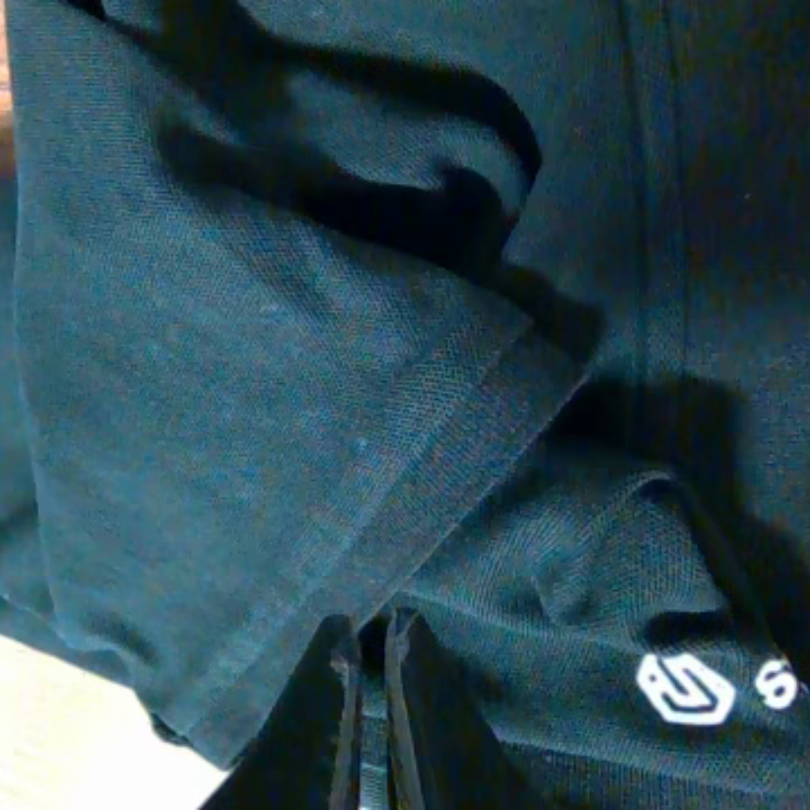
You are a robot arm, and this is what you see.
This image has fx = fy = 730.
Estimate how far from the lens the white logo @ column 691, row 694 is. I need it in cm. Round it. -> 14 cm
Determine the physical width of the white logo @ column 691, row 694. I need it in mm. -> 17 mm
